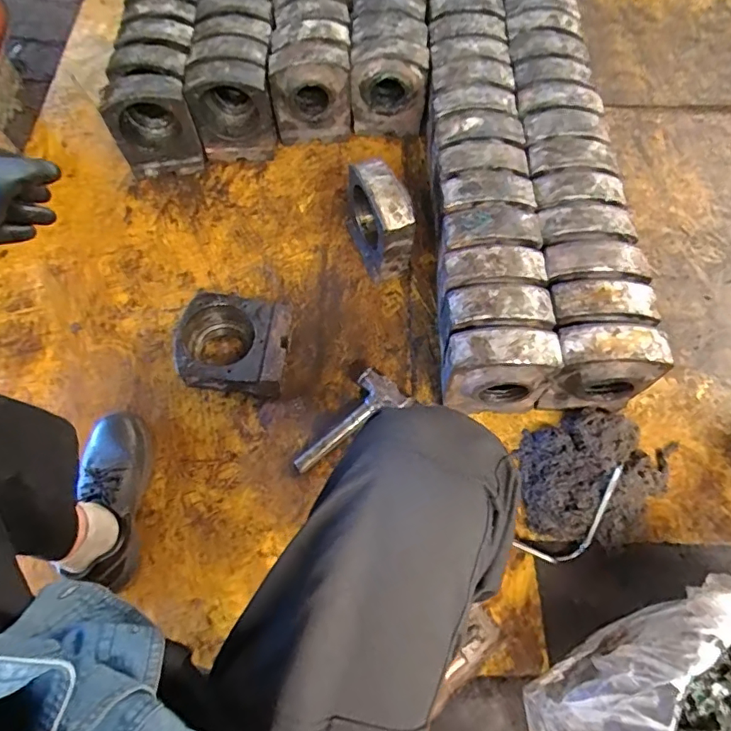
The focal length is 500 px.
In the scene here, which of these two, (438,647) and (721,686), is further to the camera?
(721,686)

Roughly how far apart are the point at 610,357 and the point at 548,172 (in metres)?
0.36

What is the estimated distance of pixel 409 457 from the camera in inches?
13.32

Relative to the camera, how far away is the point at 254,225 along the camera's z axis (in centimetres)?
100.2

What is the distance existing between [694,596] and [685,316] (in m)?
0.55

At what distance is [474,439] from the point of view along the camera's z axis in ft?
1.15

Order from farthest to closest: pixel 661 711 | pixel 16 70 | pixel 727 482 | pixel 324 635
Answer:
pixel 16 70
pixel 727 482
pixel 661 711
pixel 324 635

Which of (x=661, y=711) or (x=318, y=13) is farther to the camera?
(x=318, y=13)

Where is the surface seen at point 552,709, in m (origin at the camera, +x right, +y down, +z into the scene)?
(0.231, 0.424, 0.619)

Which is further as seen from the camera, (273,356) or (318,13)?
(318,13)

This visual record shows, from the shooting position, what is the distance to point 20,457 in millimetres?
544

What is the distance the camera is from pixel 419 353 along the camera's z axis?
92.7cm

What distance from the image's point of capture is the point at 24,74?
0.94 meters

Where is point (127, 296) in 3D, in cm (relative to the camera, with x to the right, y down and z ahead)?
(-44.7, -12.9, 94.2)

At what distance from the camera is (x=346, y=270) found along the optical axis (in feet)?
3.27

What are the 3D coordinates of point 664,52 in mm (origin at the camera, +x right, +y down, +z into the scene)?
(736, -771, 1237)

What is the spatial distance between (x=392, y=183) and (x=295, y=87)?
29.4cm

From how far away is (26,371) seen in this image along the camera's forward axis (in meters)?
0.88

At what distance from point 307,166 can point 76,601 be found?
0.89 m

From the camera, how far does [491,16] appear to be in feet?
3.29

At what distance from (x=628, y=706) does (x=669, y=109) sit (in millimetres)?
1222

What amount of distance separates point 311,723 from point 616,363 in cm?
61.0

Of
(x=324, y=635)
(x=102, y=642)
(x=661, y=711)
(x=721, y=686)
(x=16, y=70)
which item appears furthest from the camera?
(x=16, y=70)
